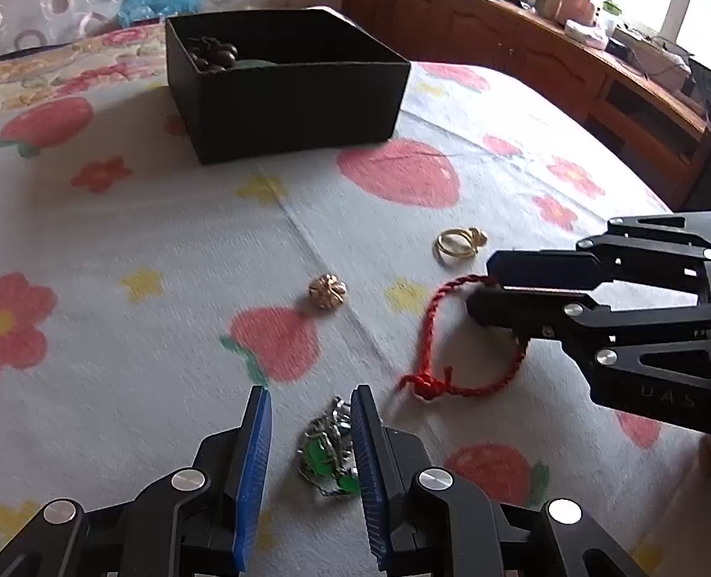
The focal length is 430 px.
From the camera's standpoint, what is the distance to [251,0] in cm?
169.7

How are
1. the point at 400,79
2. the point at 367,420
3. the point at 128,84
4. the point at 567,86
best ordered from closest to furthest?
the point at 367,420 → the point at 400,79 → the point at 128,84 → the point at 567,86

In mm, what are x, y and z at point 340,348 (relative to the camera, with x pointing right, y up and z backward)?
(-6, -23, -162)

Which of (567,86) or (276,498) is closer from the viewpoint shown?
(276,498)

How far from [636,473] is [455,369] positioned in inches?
4.04

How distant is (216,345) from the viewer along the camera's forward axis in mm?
151

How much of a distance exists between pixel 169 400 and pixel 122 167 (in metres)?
0.146

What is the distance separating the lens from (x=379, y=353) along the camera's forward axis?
164mm

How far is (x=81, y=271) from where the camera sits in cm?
15.8

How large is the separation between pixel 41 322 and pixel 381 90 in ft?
0.708

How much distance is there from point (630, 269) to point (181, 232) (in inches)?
8.10

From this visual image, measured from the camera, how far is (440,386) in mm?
154

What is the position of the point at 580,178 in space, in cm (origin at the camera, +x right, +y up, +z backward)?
(18.4, 8.8, -30.5)

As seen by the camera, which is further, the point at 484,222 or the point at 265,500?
the point at 484,222

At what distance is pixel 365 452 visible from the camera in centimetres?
9.2

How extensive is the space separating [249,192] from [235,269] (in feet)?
0.177

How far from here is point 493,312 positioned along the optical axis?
0.171 m

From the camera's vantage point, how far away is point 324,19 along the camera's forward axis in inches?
11.33

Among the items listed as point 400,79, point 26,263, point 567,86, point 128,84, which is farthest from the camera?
point 567,86

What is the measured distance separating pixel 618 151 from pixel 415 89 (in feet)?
3.913

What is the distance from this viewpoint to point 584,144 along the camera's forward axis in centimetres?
36.0

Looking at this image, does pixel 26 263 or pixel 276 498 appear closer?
pixel 276 498

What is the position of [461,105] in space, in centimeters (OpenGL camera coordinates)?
(9.5, 15.8, -34.2)
